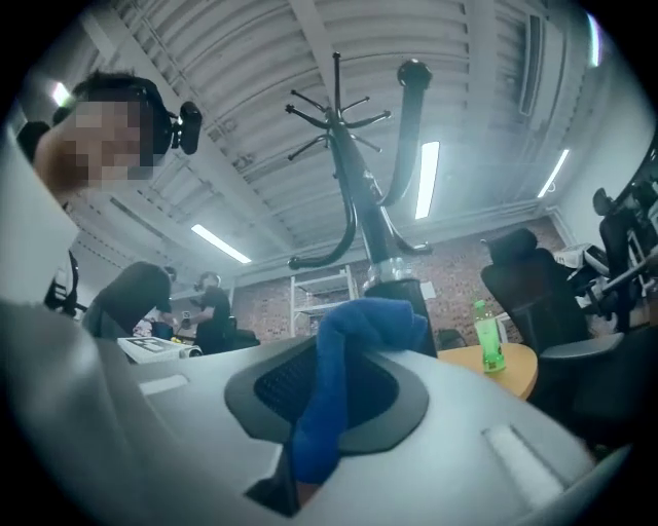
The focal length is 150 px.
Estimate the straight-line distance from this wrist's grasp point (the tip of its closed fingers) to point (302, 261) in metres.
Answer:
0.120

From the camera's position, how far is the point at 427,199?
1.826m

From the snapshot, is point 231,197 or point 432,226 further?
point 432,226

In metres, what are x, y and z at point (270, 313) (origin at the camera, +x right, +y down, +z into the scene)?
(-1.311, 1.130, 3.071)

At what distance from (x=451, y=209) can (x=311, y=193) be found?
280.8cm

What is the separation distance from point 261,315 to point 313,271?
1.492 metres

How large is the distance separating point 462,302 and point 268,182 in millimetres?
3715

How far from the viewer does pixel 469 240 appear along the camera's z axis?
2637 millimetres

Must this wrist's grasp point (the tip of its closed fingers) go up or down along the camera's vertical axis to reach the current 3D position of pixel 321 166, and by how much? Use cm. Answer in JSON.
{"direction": "up", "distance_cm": 132.7}

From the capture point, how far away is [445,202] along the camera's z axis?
252.2cm

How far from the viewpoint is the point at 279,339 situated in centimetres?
277.8

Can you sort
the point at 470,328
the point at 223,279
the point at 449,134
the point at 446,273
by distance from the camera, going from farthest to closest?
the point at 223,279
the point at 446,273
the point at 470,328
the point at 449,134

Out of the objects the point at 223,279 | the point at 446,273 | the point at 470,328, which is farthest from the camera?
the point at 223,279

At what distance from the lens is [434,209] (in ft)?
8.741

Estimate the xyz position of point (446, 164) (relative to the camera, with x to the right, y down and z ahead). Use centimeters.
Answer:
(179.0, -150.9, 188.9)

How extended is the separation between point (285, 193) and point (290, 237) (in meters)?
0.999

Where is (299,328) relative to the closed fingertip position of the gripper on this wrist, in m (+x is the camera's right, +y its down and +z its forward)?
(-0.620, 1.230, 2.668)

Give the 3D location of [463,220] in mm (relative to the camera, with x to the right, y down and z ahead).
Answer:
(2560, -793, 2479)

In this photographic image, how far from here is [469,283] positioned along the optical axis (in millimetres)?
2320

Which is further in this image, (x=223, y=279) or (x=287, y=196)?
(x=223, y=279)

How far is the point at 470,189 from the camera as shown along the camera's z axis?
223.5cm

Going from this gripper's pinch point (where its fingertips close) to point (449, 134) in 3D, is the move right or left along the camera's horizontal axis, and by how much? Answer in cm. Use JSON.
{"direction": "right", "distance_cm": 160.8}

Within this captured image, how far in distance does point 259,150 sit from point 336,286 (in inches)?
93.58

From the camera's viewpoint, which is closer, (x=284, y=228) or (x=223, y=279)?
(x=284, y=228)

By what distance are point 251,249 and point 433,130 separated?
3.879m

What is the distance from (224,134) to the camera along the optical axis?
1311 mm

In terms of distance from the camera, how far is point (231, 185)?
1.683 meters
